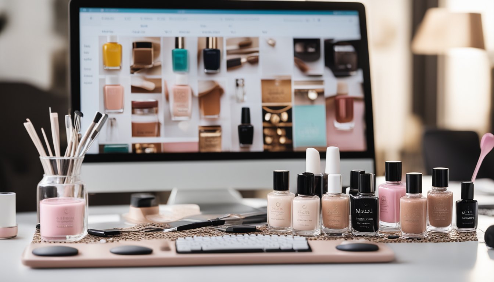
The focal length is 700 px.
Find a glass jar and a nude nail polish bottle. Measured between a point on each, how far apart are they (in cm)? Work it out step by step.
Glass jar: pixel (61, 200), depth ≈ 78.5 cm
Nude nail polish bottle: pixel (413, 208), depth ≈ 78.4 cm
Gap across the image ≈ 39.2 cm
Depth gap = 78.5 − 78.4 = 0.1 cm
Straight-line distance = √(gap across the image² + depth gap²) = √(39.2² + 0.1²) = 39.2 cm
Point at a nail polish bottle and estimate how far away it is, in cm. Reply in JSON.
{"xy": [390, 197], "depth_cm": 81.1}
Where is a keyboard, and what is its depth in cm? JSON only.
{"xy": [241, 244], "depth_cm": 72.1}
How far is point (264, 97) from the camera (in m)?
0.977
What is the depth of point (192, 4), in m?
0.987
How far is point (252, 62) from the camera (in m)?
0.981
